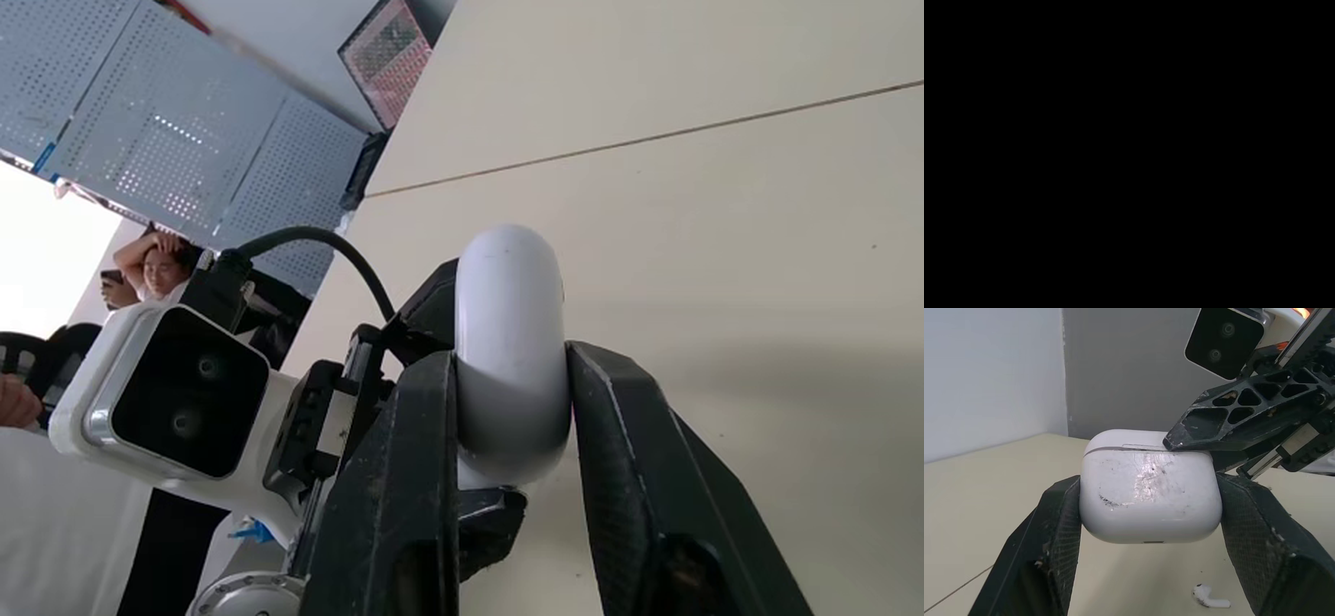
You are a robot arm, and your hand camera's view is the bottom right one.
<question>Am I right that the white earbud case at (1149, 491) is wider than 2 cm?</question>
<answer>Yes.</answer>
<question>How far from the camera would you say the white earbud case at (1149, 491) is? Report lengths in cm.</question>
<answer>8.4 cm, roughly.</answer>
